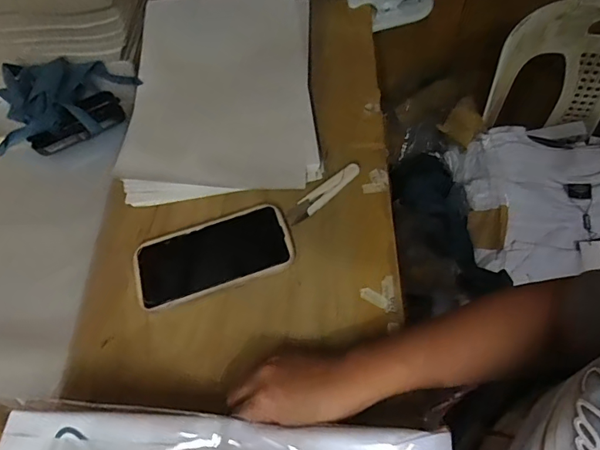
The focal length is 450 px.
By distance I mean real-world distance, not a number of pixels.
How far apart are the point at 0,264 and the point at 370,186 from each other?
0.409 metres

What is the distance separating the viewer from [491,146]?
83.9cm

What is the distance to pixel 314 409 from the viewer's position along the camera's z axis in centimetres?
35.8

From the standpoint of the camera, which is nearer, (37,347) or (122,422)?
(122,422)

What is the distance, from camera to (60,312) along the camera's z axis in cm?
47.4

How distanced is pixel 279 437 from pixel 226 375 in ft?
0.337

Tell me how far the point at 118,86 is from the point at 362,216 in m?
0.367

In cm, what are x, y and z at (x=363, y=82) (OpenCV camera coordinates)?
(8.3, -18.6, 57.3)

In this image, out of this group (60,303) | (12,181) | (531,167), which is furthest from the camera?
(531,167)

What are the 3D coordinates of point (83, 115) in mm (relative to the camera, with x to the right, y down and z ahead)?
(-260, -133, 551)

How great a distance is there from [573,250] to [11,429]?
86.4 centimetres

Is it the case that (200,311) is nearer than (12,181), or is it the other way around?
(200,311)

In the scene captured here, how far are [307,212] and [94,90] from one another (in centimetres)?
34.3

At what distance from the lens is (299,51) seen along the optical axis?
0.589 metres

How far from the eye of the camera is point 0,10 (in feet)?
1.874

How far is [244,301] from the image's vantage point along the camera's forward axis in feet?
1.496

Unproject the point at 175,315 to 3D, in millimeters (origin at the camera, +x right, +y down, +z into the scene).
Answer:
(-120, 88, 457)

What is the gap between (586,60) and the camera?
79.8cm

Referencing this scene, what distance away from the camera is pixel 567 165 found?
860 millimetres

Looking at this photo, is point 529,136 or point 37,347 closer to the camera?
point 37,347

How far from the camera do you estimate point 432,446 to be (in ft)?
1.072

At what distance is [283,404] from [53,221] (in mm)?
340

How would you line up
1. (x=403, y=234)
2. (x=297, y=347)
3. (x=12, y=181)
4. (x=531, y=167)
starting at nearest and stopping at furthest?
(x=297, y=347)
(x=12, y=181)
(x=403, y=234)
(x=531, y=167)
